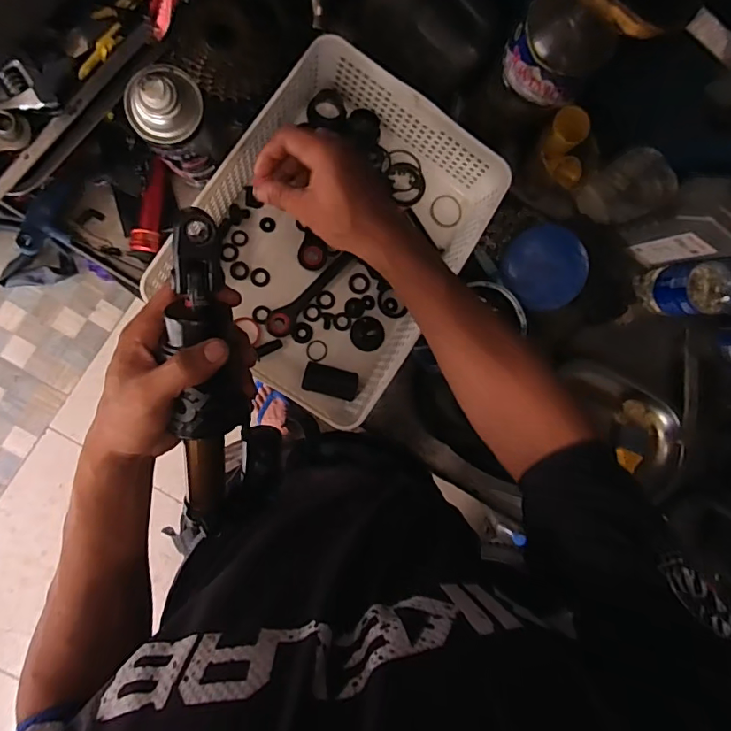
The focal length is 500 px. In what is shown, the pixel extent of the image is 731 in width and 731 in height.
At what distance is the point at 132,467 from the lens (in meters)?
0.360

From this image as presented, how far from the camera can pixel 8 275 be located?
4.136 feet

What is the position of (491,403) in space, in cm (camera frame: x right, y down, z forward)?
(10.2, 3.0, 41.0)

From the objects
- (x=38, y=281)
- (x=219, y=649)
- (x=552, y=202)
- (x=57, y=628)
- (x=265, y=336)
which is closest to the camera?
(x=219, y=649)

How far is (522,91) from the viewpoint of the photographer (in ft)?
1.427

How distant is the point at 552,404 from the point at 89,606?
14.73 inches

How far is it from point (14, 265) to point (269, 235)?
3.527 feet

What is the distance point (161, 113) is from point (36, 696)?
44.3cm

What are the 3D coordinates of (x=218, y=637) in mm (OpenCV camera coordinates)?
(-80, 147, 273)

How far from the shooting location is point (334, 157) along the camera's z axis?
1.289 ft

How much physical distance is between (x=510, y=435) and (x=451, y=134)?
0.321m

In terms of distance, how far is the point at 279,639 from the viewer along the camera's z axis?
0.266m

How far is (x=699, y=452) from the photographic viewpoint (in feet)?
2.205

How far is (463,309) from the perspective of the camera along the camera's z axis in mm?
412

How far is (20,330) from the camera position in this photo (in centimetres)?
133.9

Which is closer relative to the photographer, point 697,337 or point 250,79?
point 250,79

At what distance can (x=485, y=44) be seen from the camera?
1.472ft

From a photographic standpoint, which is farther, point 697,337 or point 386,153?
point 697,337

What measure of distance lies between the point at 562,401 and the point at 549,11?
0.991 feet

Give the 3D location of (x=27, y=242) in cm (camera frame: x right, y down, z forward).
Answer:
(-34.9, -12.8, 50.5)

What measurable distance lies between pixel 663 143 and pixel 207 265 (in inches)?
20.11

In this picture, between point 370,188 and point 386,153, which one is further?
point 386,153

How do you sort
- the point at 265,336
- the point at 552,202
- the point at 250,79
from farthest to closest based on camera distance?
the point at 552,202 → the point at 265,336 → the point at 250,79
